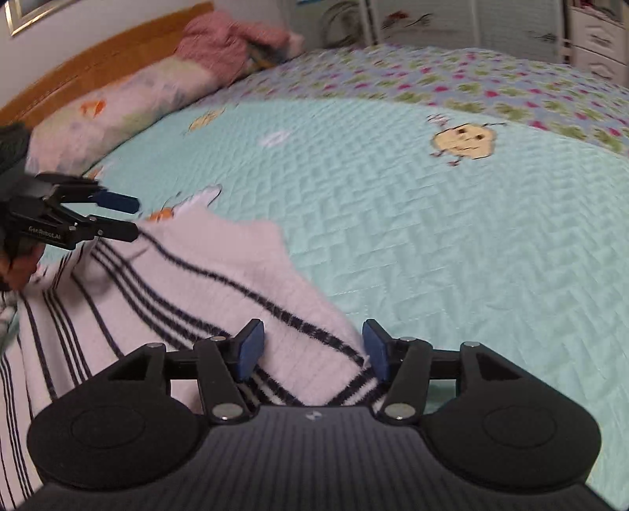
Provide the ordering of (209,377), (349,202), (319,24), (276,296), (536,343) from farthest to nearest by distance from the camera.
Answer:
(319,24) → (349,202) → (276,296) → (536,343) → (209,377)

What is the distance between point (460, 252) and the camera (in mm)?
169

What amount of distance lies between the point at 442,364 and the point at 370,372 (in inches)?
1.27

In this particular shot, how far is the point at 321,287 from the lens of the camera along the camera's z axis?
0.556 feet

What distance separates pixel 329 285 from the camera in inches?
6.68

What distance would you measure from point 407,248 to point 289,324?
8.9cm

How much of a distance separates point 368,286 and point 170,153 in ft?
1.593

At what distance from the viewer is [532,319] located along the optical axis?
0.403ft

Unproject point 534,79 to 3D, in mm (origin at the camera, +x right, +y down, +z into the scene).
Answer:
(478, -390, 417)

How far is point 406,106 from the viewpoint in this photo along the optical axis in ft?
1.212

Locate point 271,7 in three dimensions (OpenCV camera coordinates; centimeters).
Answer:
(-35.5, -194.2, 163.8)

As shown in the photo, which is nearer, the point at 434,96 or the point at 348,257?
the point at 348,257

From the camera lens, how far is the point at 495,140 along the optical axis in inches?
10.09

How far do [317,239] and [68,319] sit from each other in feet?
0.803

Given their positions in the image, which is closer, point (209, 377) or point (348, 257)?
point (209, 377)

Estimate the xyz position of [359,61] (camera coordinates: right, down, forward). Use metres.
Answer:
(0.125, -0.581, 0.723)

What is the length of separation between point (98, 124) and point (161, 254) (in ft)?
2.642

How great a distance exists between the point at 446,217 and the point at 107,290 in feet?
0.934

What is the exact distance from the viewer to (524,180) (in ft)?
0.661

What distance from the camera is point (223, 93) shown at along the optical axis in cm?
84.8

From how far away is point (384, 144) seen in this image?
0.958 ft

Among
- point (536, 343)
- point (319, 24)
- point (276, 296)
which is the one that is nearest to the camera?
point (536, 343)

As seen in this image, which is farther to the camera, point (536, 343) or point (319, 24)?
point (319, 24)
